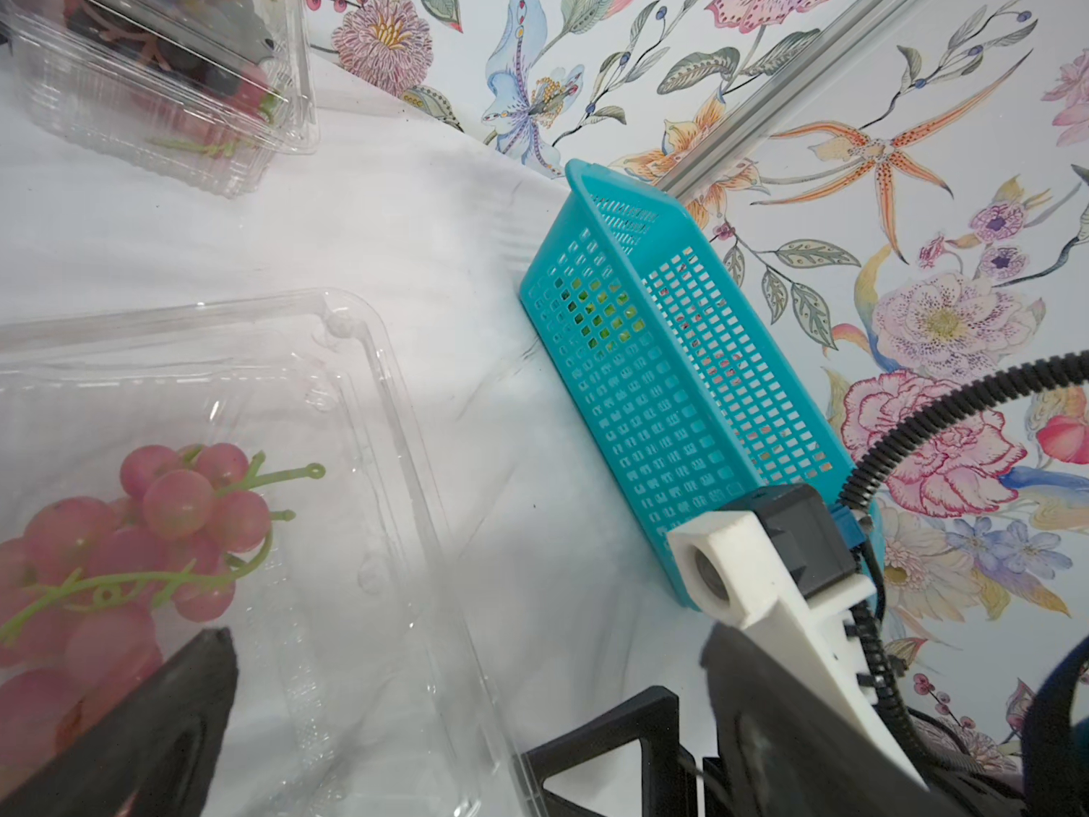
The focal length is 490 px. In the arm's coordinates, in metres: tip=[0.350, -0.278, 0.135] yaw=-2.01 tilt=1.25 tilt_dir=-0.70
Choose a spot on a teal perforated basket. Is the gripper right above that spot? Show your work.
Teal perforated basket: at (702, 416)
Where the gripper would land: (254, 724)
Gap right in the image ≈ 0.204 m
Gap up in the image ≈ 0.160 m
Image right, in the arm's axes = (cos(yaw), sin(yaw)) = (cos(-2.01), sin(-2.01)) = (-0.425, -0.905)
Image up, in the arm's axes = (-sin(yaw), cos(yaw)) = (0.905, -0.425)
Move = gap right · image right + gap up · image up = 0.204 · (-0.425, -0.905) + 0.160 · (0.905, -0.425) = (0.058, -0.253) m
Target = tip + move = (0.350, -0.278) + (0.058, -0.253) = (0.408, -0.531) m
Length of the move = √(0.058² + (-0.253)²) = 0.260 m
Lined up (within 0.02 m)? 0.260 ≥ 0.02, so no
